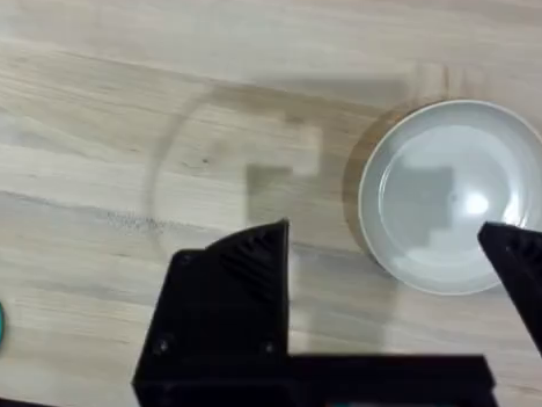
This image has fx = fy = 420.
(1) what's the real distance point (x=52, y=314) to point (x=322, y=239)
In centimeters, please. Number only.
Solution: 28.4
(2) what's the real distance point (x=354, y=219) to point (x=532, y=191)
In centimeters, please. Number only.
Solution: 16.4
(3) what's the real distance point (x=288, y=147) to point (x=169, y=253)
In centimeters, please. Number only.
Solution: 15.5
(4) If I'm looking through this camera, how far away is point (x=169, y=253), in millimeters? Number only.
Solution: 417
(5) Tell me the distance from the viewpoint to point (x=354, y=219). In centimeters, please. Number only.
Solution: 40.0
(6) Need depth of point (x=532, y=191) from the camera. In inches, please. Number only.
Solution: 14.9
